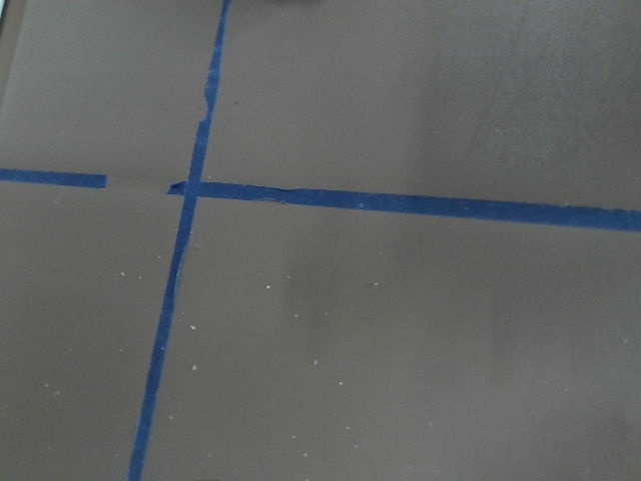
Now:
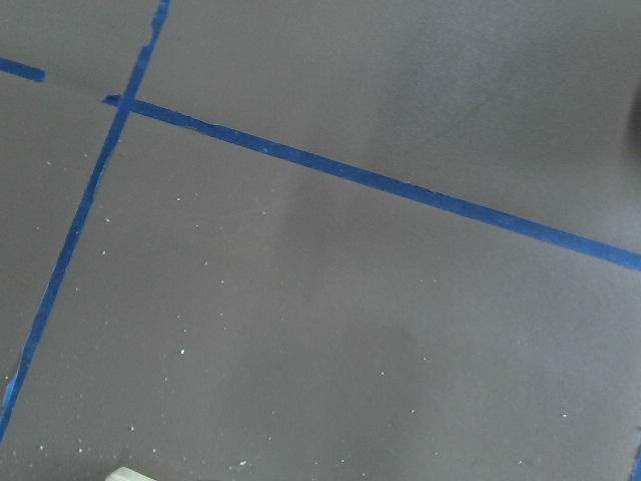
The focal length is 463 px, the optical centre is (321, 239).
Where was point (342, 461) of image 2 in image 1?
out of view
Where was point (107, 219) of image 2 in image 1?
[192, 327]
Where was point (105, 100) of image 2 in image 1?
[170, 191]
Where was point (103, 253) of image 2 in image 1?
[193, 368]
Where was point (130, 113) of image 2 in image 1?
[198, 199]
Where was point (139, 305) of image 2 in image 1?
[245, 427]
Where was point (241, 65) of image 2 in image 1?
[312, 113]
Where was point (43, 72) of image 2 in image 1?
[104, 177]
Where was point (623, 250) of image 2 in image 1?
out of view
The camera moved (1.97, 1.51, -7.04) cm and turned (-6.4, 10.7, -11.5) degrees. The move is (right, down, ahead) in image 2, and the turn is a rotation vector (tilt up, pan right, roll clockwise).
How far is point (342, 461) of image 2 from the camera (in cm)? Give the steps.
In image 1: out of view, so can't triangulate
Estimated depth ≈ 29.6 cm
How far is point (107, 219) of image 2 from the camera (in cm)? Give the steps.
In image 1: (192, 327)
Lens distortion: small
Corrected for the turn = (192, 327) rotated by (6.4, -10.7, 11.5) degrees = (84, 241)
Parallax in x = 84 - 107 = -23 px
Pixels from centre = 84 - 321 = -237 px
Depth = (focal length × move right - pixels from centre × move ahead) / parallax = (463 × 1.97 - (-237) × (-7.04)) / (-23) = (912.11 - 1668.48) / (-23) = -756.37 / (-23) = 32.9 cm
